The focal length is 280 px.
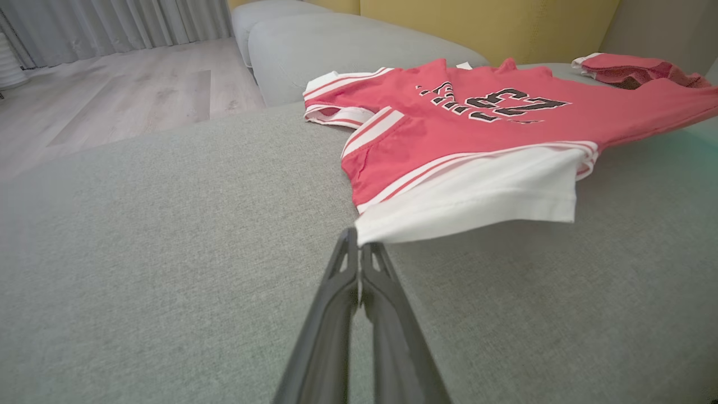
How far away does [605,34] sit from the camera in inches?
28.56

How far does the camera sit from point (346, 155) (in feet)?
0.78

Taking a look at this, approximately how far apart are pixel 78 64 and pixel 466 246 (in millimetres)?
3706

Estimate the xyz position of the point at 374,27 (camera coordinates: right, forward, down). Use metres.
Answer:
(0.053, 0.904, -0.622)

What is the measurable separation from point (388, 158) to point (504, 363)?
0.16 m

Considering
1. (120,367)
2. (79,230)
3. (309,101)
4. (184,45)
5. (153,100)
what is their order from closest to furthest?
(120,367) < (79,230) < (309,101) < (153,100) < (184,45)

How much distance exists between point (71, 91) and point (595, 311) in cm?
276.1

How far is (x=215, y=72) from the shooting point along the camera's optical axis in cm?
188.7

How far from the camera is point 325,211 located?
0.21 m

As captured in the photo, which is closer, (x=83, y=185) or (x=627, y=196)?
(x=627, y=196)

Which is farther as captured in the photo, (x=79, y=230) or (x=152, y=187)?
(x=152, y=187)

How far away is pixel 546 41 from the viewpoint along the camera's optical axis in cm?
66.0

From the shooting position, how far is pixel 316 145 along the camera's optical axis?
0.913 feet

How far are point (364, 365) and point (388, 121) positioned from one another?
205 millimetres

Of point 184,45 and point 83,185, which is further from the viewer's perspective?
point 184,45

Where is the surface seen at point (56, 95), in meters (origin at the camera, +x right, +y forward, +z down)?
(-2.025, 1.713, -0.796)

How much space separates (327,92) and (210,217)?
0.731 feet

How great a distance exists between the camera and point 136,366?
0.14 meters

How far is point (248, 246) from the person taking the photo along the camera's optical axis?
0.615ft

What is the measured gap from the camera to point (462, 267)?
0.579ft

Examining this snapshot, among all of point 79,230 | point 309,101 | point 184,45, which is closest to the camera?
point 79,230

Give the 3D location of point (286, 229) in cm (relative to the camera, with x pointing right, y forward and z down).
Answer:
(-5.1, 19.7, 1.1)

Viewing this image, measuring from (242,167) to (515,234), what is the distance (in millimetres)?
236
